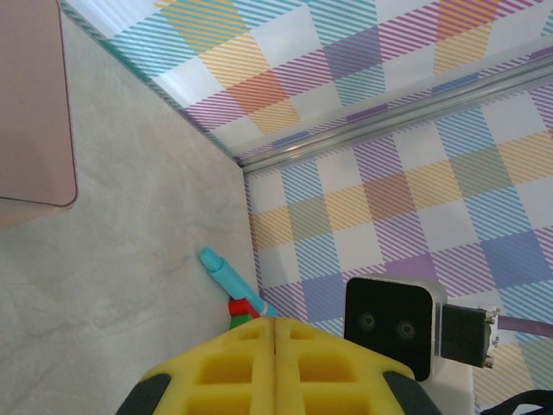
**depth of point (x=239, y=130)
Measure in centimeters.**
70.6 centimeters

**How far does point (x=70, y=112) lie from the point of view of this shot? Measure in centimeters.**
23.8 centimeters

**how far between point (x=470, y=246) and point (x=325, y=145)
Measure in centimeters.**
36.0 centimeters

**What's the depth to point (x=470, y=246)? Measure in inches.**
24.8 inches

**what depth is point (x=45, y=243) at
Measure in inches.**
11.3 inches

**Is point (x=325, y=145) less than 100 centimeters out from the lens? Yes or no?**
yes

